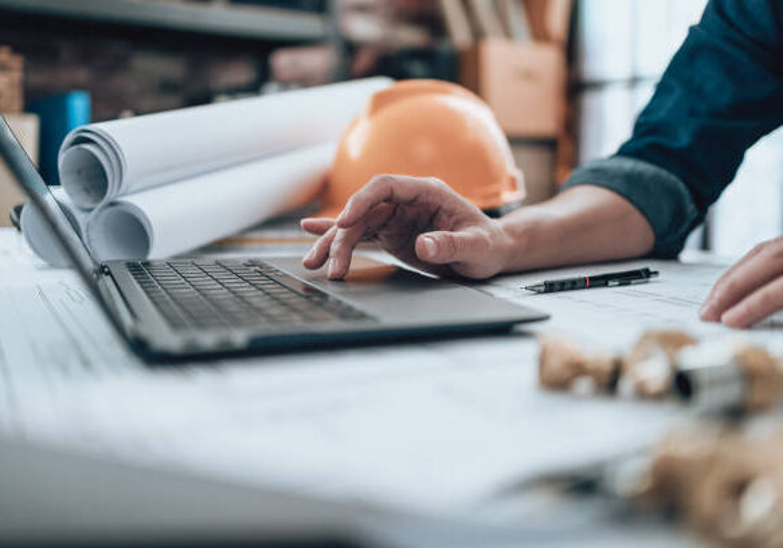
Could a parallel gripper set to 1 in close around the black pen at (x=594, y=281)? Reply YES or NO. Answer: YES
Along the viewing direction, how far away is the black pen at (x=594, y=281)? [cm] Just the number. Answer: 106.9
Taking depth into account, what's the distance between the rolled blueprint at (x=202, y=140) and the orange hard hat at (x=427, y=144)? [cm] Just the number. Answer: 27.5
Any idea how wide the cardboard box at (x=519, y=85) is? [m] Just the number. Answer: 0.316
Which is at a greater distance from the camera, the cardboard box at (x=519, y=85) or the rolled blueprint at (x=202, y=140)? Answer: cardboard box
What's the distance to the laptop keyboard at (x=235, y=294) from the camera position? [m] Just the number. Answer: 0.932
